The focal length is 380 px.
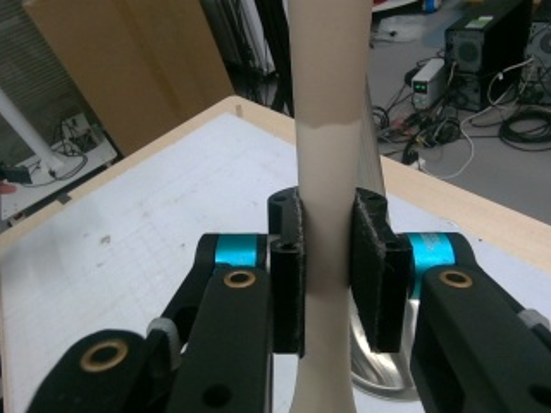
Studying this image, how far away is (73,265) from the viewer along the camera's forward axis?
1.921ft

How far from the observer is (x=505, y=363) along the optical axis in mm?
48

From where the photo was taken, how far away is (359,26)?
7.4 centimetres

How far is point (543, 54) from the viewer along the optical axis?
136.8 cm

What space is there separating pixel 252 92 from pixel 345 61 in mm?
2112

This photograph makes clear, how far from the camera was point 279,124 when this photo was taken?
72.7 cm

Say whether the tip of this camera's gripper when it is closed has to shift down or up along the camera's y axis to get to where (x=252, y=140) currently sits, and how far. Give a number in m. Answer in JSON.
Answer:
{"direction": "up", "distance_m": 0.130}

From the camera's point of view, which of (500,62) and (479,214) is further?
(500,62)

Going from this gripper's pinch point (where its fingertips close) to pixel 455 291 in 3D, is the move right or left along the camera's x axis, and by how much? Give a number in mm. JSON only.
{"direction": "right", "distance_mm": 19}

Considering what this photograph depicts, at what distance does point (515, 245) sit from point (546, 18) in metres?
1.397

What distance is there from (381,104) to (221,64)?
36.13 inches

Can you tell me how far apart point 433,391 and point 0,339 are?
62.5 cm

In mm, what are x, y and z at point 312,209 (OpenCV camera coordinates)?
(9, 1, 93)

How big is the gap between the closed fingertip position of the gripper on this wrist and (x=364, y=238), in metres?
0.027

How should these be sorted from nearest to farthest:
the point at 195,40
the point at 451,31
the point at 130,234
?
1. the point at 130,234
2. the point at 451,31
3. the point at 195,40

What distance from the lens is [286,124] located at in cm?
72.4

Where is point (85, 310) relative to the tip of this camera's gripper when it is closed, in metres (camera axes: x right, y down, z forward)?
(-0.266, 0.133, 0.393)

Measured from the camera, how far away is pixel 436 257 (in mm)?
77

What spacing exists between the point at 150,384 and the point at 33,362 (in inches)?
20.69

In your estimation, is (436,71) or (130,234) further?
(436,71)

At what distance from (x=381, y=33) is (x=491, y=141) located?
1.392m

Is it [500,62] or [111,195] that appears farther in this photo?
[500,62]

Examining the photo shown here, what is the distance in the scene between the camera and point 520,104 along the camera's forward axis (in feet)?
4.957

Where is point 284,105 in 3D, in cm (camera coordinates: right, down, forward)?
(4.3, -44.7, 165.9)

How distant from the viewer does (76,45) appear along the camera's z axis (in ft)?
5.778

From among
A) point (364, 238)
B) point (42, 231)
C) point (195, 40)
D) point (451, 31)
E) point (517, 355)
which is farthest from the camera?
point (195, 40)

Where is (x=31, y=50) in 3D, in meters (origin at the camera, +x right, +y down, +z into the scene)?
(-1.425, -0.914, 2.214)
